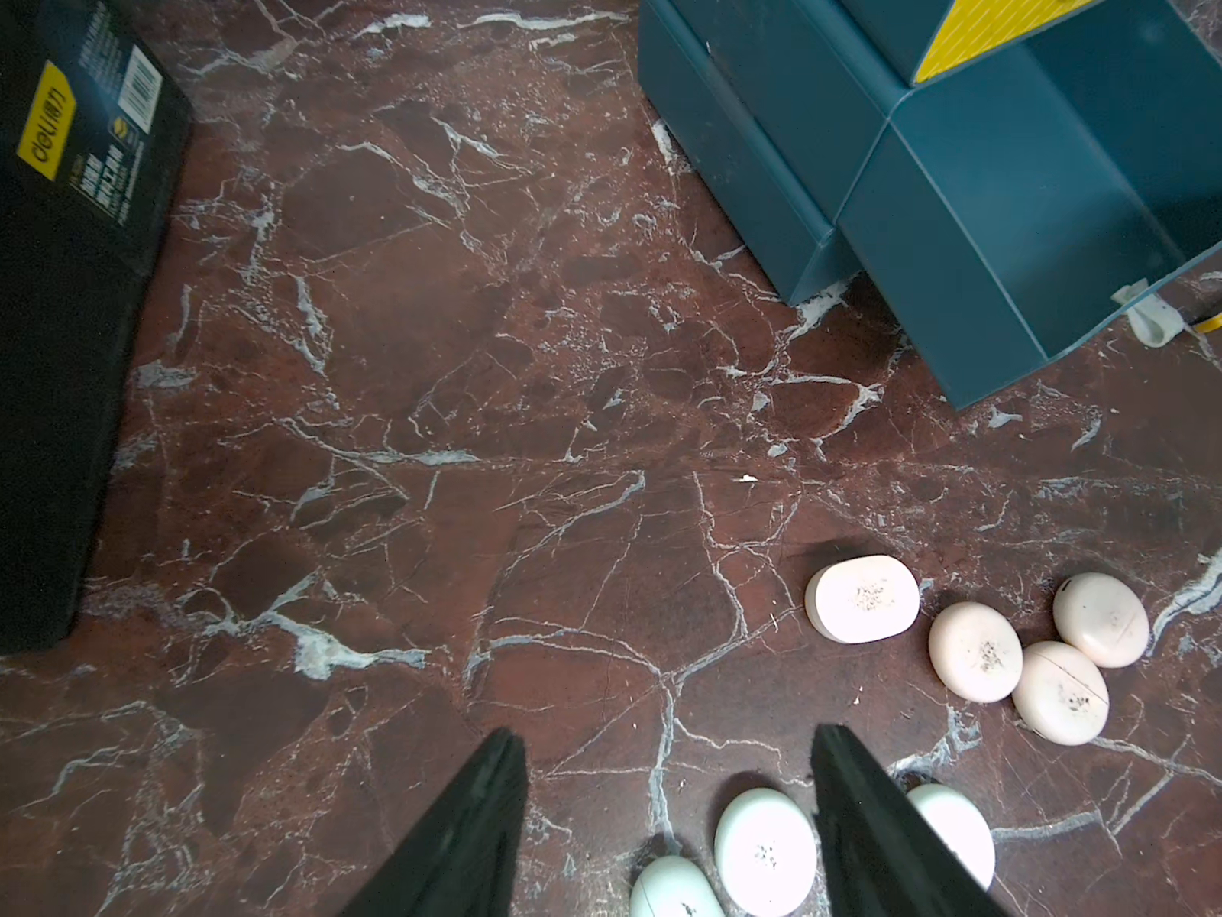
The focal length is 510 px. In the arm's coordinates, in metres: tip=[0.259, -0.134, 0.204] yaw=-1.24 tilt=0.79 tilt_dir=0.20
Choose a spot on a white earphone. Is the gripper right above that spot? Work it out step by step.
White earphone: at (765, 851)
Spot straight below the gripper: (620, 674)
Gap right in the image ~ 0.070 m
Gap up in the image ~ -0.074 m
Image right, in the arm's axes = (cos(yaw), sin(yaw)) = (cos(-1.24), sin(-1.24)) = (0.325, -0.946)
Image up, in the arm's axes = (-sin(yaw), cos(yaw)) = (0.946, 0.325)
Move = gap right * image right + gap up * image up = 0.070 * (0.325, -0.946) + (-0.074) * (0.946, 0.325) = (-0.047, -0.090) m
New position = tip + move = (0.259, -0.134) + (-0.047, -0.090) = (0.212, -0.224) m
Length of the move = sqrt((-0.047)**2 + (-0.090)**2) = 0.102 m
Lined up (within 0.02 m)? 0.102 >= 0.02, so no
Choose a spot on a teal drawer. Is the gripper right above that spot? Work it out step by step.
Teal drawer: at (1087, 198)
Spot straight below the gripper: (620, 674)
Gap right in the image ~ 0.257 m
Gap up in the image ~ 0.241 m
Image right, in the arm's axes = (cos(yaw), sin(yaw)) = (cos(-1.24), sin(-1.24)) = (0.325, -0.946)
Image up, in the arm's axes = (-sin(yaw), cos(yaw)) = (0.946, 0.325)
Move = gap right * image right + gap up * image up = 0.257 * (0.325, -0.946) + 0.241 * (0.946, 0.325) = (0.312, -0.165) m
New position = tip + move = (0.259, -0.134) + (0.312, -0.165) = (0.571, -0.299) m
Length of the move = sqrt(0.312**2 + (-0.165)**2) = 0.353 m
Lined up (within 0.02 m)? 0.353 >= 0.02, so no
